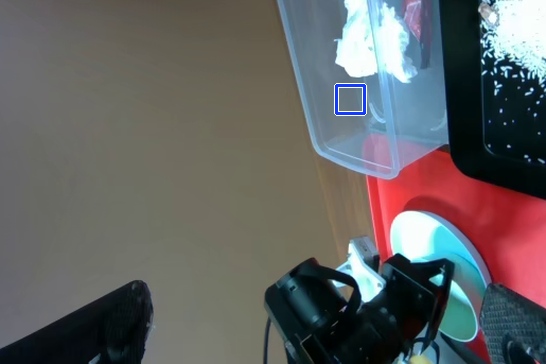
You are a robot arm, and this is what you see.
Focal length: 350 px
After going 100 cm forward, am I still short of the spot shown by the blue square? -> No.
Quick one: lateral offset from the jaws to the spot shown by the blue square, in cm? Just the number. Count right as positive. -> +4.7
